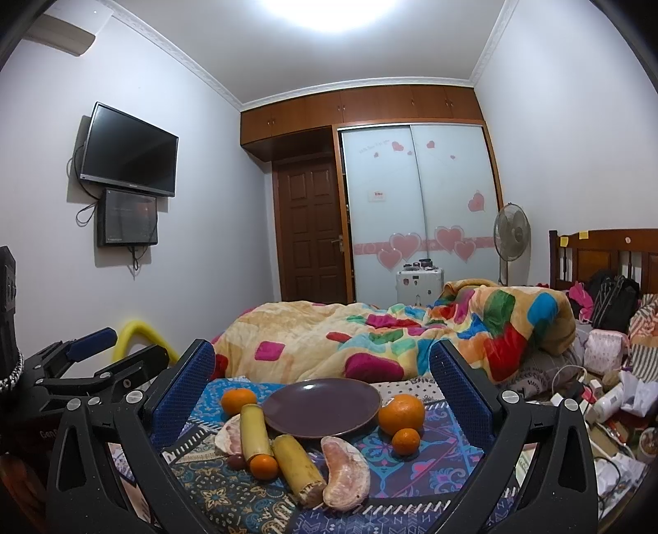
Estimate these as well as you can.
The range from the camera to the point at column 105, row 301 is 0.934 m.
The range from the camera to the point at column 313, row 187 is 2.913 m.
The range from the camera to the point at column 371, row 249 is 2.247 m.
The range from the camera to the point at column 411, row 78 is 1.906 m.
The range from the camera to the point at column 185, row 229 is 1.624 m.
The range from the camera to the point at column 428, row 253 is 2.113 m.
